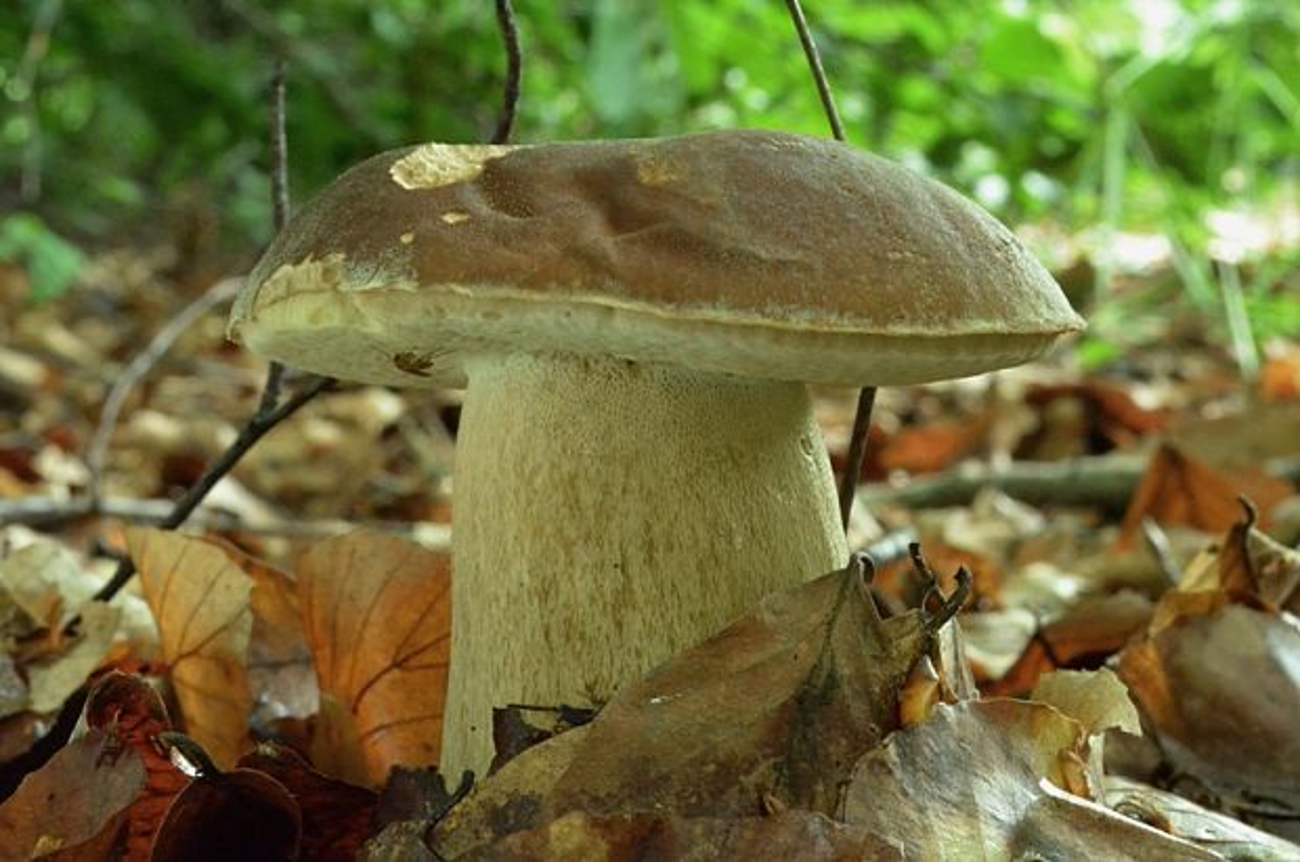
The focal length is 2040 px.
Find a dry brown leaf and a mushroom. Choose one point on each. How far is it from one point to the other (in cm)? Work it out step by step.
Dry brown leaf: pixel (376, 653), depth ≈ 35.1 cm
Mushroom: pixel (634, 372), depth ≈ 30.2 cm
Difference in the image plane ≈ 6.5 cm
Depth difference = 35.1 − 30.2 = 4.9 cm
Total distance = √(difference in the image plane² + depth difference²) = √(6.5² + 4.9²) = 8.1 cm
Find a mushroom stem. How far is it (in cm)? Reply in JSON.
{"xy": [619, 527], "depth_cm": 30.2}
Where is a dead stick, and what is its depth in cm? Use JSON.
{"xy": [275, 372], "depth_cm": 37.9}
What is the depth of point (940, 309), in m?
0.272
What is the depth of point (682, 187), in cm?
27.8
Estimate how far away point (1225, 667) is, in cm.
34.7
